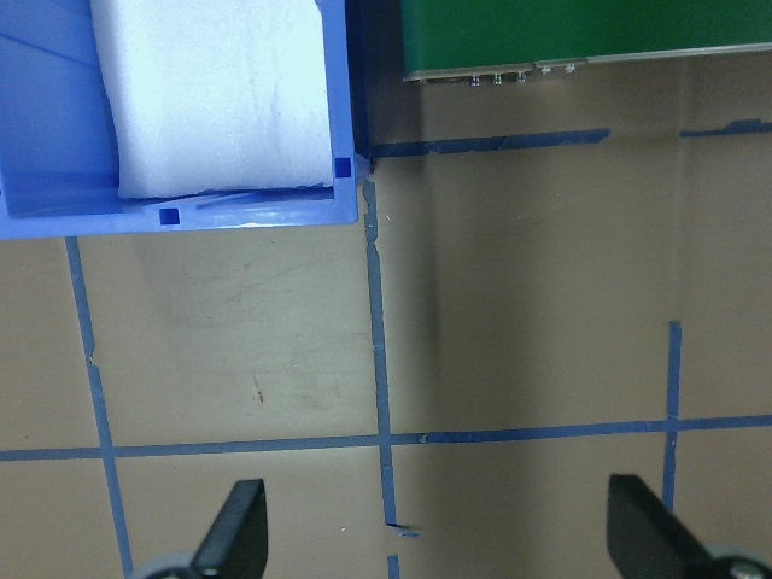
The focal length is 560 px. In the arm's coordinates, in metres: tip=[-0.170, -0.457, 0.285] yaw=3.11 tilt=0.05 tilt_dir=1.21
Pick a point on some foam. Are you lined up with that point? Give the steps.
Foam: pixel (215, 83)
Where the gripper would land: (413, 303)
Gap right in the image ≈ -0.136 m
Gap up in the image ≈ 0.165 m
Image right, in the arm's axes = (cos(yaw), sin(yaw)) = (cos(3.11), sin(3.11)) = (-1.000, 0.032)
Image up, in the arm's axes = (-sin(yaw), cos(yaw)) = (-0.032, -1.000)
Move = gap right × image right + gap up × image up = -0.136 × (-1.000, 0.032) + 0.165 × (-0.032, -1.000) = (0.131, -0.169) m
Target = tip + move = (-0.170, -0.457) + (0.131, -0.169) = (-0.039, -0.626) m
Length of the move = √(0.131² + (-0.169)²) = 0.214 m
Lined up (within 0.02 m)? 0.214 ≥ 0.02, so no
